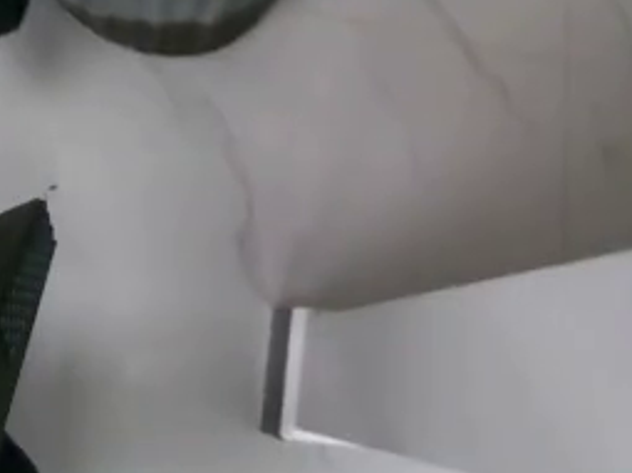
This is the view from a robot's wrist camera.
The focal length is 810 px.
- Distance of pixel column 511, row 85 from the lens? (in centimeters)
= 114.3
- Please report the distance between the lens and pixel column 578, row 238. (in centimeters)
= 113.9
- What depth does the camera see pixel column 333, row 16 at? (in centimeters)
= 107.3
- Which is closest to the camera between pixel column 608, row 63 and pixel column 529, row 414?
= pixel column 529, row 414
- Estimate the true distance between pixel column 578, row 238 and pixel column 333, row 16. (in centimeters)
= 46.0
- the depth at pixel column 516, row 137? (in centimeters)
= 113.2
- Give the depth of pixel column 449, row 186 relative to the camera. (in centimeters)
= 108.8
